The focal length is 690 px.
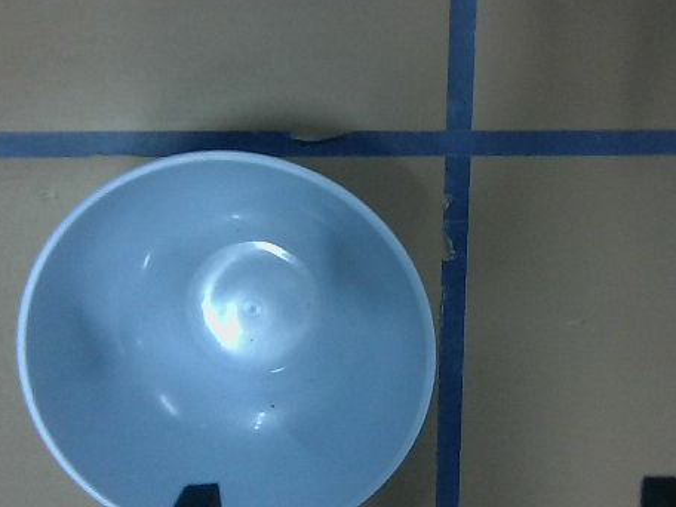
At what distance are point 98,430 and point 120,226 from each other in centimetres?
7.3

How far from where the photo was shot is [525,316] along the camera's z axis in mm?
274

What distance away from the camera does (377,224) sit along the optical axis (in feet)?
0.71

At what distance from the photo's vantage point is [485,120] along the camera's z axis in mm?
257

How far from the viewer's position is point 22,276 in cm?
27.8

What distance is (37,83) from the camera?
25.9 cm

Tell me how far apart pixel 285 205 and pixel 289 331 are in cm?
5.7

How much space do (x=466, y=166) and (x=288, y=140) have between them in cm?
6.9

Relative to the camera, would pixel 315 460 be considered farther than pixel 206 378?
No

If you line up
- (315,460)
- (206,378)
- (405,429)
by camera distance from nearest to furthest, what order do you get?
(405,429) → (315,460) → (206,378)

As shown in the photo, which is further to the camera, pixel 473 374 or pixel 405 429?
pixel 473 374

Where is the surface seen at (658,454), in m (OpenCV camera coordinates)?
(0.136, 0.085, 0.286)

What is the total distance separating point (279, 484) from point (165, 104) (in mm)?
147

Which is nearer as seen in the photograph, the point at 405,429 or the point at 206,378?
the point at 405,429

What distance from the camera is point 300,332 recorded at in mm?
273

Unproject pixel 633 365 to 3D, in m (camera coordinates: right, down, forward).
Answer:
(0.122, 0.046, 0.277)

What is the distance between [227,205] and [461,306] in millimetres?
101

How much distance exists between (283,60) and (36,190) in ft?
0.35

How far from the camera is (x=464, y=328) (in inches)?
10.88

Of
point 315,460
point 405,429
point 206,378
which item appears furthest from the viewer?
point 206,378

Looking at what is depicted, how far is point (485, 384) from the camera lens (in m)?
0.28

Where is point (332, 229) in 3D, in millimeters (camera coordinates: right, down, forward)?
(-2, -9, 243)

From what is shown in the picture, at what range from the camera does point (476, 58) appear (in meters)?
0.25
